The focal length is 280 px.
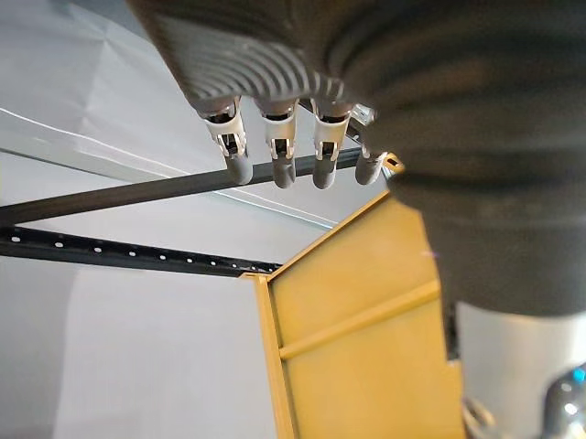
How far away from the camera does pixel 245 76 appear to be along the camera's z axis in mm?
78

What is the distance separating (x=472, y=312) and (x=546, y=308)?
0.51 inches

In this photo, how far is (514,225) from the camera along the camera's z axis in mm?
50

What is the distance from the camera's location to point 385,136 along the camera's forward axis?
0.061 m

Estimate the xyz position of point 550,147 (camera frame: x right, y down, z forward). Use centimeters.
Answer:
(4.1, -1.4, 4.5)

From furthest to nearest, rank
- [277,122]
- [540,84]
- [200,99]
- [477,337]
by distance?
[277,122] > [200,99] > [477,337] > [540,84]

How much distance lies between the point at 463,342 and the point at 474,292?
0.016 metres

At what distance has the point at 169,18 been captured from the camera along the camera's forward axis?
0.062m

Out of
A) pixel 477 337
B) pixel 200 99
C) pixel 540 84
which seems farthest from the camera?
pixel 200 99

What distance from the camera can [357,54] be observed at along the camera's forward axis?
0.056m

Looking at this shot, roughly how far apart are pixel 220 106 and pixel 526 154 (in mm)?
99

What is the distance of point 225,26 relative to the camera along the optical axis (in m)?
0.062

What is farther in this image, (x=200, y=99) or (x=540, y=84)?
(x=200, y=99)

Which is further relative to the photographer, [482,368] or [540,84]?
[482,368]

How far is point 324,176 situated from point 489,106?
0.536ft

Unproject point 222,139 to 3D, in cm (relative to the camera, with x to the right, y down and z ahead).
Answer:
(-4.2, -4.8, 14.6)

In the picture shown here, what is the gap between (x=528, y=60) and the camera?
42 mm

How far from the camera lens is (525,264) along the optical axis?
0.052 metres

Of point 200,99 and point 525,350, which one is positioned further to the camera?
point 200,99

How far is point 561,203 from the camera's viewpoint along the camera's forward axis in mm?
47

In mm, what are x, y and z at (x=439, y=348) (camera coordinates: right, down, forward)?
(118, 103, 235)
